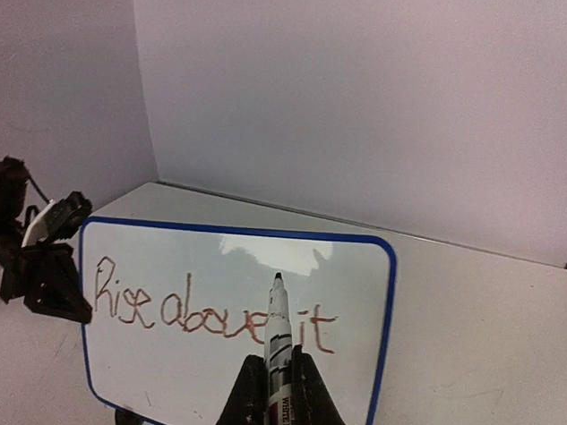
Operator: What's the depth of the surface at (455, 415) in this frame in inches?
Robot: 9.9 inches
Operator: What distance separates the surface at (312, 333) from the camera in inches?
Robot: 8.8 inches
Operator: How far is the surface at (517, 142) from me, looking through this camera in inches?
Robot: 16.8 inches
